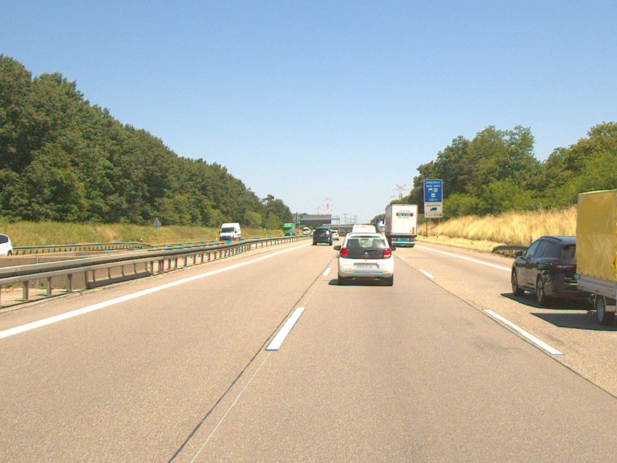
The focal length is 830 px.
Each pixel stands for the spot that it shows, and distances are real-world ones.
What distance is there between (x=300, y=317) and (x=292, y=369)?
18.4 ft

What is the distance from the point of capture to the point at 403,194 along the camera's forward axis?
78623 mm

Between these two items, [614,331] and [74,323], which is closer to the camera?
[614,331]

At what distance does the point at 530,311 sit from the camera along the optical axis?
1631 centimetres

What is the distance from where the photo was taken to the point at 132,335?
40.7 feet

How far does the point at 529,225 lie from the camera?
6342 centimetres

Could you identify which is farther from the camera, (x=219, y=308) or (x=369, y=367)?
(x=219, y=308)

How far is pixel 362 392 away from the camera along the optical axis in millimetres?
7962

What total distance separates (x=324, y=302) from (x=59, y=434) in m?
12.0

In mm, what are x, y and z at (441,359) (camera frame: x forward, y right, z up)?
(10147, 1636, -1495)

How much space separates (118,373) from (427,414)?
371 cm

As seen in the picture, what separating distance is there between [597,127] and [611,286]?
222ft

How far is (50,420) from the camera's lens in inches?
269

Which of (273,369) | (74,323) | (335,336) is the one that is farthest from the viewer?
(74,323)

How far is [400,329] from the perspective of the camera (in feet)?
43.3

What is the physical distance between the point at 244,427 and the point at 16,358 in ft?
15.0

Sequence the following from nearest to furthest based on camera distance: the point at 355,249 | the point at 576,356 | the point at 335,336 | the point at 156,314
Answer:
the point at 576,356
the point at 335,336
the point at 156,314
the point at 355,249

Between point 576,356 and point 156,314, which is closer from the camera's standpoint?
point 576,356

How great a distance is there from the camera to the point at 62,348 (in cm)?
1101

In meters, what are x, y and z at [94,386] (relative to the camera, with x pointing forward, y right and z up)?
(8.31, -2.07, -1.44)

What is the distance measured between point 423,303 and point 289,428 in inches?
461

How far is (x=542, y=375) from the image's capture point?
8902 mm

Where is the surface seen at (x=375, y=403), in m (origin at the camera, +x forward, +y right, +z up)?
(7.48, 0.60, -1.48)
